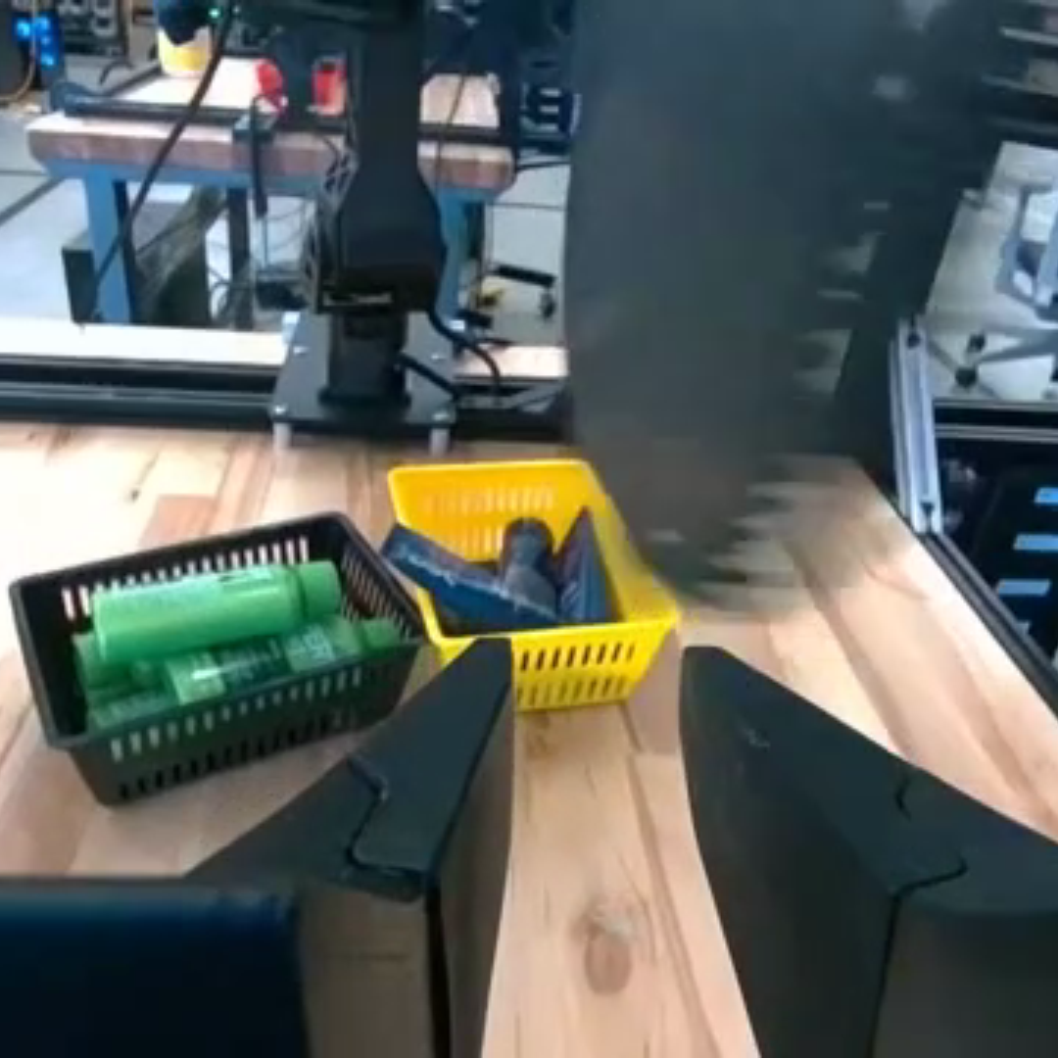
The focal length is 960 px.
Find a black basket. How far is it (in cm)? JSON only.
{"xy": [148, 753], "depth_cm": 36.5}
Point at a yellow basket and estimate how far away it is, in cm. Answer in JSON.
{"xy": [580, 662], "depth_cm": 42.7}
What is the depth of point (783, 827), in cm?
7.6
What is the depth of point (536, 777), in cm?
41.4
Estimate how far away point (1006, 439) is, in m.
0.707
